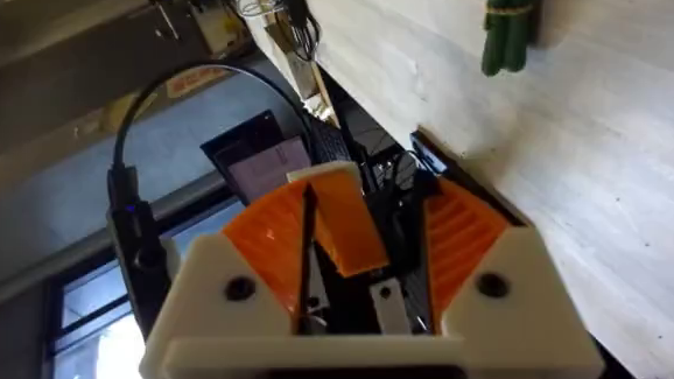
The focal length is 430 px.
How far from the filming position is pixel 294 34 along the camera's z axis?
0.792 meters

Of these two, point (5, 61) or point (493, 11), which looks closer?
point (493, 11)

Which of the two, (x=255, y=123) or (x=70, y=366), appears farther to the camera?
(x=70, y=366)

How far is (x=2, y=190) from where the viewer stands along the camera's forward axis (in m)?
2.788

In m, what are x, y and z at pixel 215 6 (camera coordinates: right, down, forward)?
(-1.037, -1.565, 3.653)

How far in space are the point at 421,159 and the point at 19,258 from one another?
3.564m

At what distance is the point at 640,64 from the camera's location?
197 mm

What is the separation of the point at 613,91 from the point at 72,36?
4.308 meters

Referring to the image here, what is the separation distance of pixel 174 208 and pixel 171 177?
26.8 cm

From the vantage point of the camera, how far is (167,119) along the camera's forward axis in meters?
3.067

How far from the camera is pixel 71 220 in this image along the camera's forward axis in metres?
3.114

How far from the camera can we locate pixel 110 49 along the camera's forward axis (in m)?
3.469

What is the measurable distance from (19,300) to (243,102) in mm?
2198

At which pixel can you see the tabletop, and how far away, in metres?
(606, 175), 0.252 metres

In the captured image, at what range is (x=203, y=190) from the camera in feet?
11.321

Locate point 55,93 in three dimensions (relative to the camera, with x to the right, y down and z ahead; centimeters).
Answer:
(-208.0, -71.0, 322.9)

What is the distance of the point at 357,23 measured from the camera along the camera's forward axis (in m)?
0.537

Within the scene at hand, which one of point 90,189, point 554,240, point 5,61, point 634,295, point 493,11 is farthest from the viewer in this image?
point 5,61
